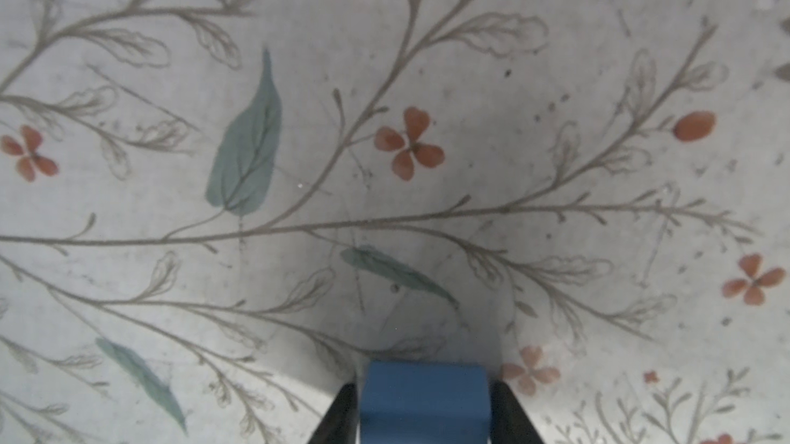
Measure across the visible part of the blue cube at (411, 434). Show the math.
Physical size: about 2.8 cm
Opposite edges: (360, 432), (488, 438)
Size in pixels = sqrt((488 - 360)^2 + (438 - 432)^2) = 128 px
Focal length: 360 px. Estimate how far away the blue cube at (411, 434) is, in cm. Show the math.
Distance = focal length * physical size / size in pixels = 360 * 2.8 / 128 = 7.9 cm
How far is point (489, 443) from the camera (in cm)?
8.6
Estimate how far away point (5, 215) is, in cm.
8.8
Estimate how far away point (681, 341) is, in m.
0.089
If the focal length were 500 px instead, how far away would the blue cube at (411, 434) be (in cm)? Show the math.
Distance = focal length * physical size / size in pixels = 500 * 2.8 / 128 = 10.9 cm
